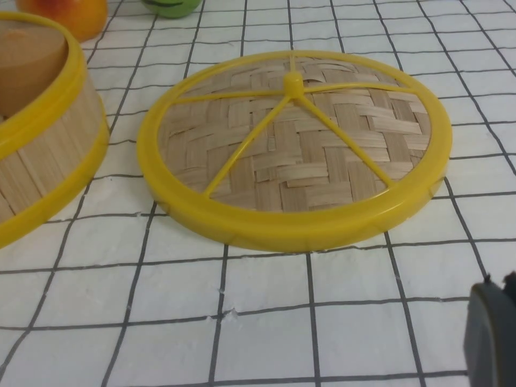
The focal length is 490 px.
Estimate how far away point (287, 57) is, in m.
0.430
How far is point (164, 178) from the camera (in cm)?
31.5
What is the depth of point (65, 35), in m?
0.359
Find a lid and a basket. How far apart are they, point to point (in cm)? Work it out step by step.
Lid: at (294, 145), depth: about 31.4 cm
Basket: at (25, 166), depth: about 29.0 cm
Difference in the image plane: about 15.9 cm
Depth difference = 31.4 - 29.0 = 2.4 cm
Straight-line distance = sqrt(difference in the image plane^2 + depth difference^2) = sqrt(15.9^2 + 2.4^2) = 16.1 cm
